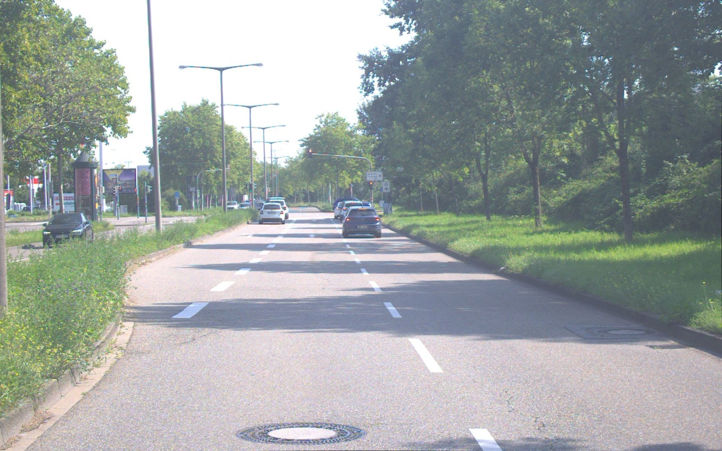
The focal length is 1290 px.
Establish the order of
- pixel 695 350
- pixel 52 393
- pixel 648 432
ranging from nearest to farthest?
pixel 648 432 → pixel 52 393 → pixel 695 350

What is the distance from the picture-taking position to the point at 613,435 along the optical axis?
857cm

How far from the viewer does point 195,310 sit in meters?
18.7

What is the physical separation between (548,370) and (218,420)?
13.3 feet

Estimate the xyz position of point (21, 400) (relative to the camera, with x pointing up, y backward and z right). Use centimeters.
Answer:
(-118, -856, -224)

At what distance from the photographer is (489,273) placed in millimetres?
29305

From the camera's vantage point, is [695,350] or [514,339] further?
[514,339]

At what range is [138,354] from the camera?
516 inches

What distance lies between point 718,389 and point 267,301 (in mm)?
10587

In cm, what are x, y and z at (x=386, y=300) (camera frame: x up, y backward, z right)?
(-127, -2065, 44)

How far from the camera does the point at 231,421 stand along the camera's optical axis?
9015 millimetres

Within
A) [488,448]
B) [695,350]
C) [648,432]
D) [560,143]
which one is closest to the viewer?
[488,448]

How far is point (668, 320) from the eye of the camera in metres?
15.2

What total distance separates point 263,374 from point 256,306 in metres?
7.81

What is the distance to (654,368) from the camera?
1215 centimetres

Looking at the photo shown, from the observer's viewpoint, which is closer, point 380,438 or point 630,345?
point 380,438

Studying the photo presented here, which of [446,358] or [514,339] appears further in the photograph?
[514,339]

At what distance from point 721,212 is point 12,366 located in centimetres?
2750

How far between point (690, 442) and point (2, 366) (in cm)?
463

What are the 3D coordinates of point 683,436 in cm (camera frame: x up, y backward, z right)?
(-142, -855, 215)

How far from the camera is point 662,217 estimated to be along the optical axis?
39468mm

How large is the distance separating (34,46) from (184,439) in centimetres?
3836

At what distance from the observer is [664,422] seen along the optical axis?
9.11 meters
